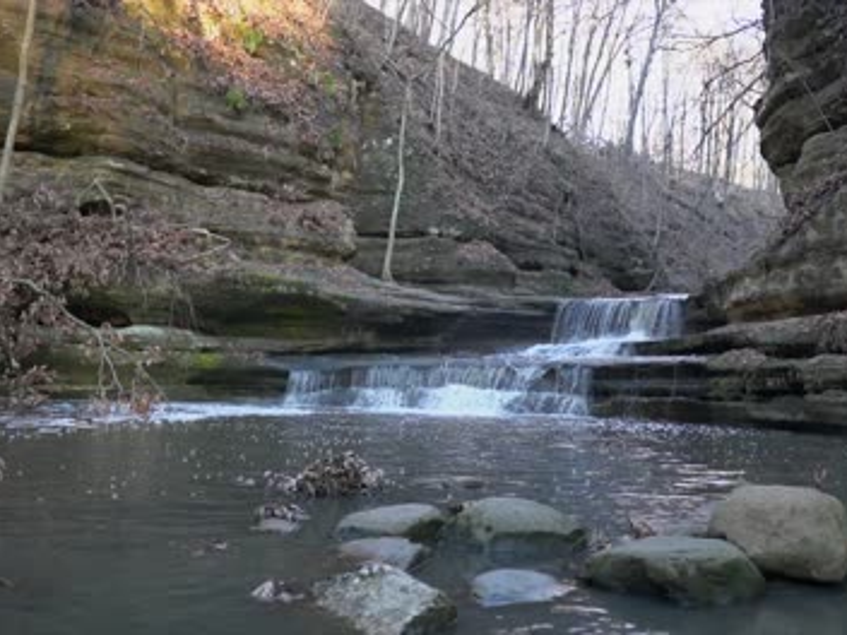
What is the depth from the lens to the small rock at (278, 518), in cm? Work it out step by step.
Opposite edges: (256, 516), (308, 519)
Real size across the line of sight ≈ 32.0 cm
Size in pixels = √((308 - 256)² + (519 - 516)²) = 52 px
Focal length ≈ 970 px
Depth = focal length · real size / size in pixels = 970 · 32.0 / 52 = 596.9 cm
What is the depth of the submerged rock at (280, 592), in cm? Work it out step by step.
Opposite edges: (250, 591), (305, 594)
Real size across the line of sight ≈ 24.9 cm
Size in pixels = √((305 - 250)² + (594 - 591)²) = 55 px
Depth = focal length · real size / size in pixels = 970 · 24.9 / 55 = 439.1 cm
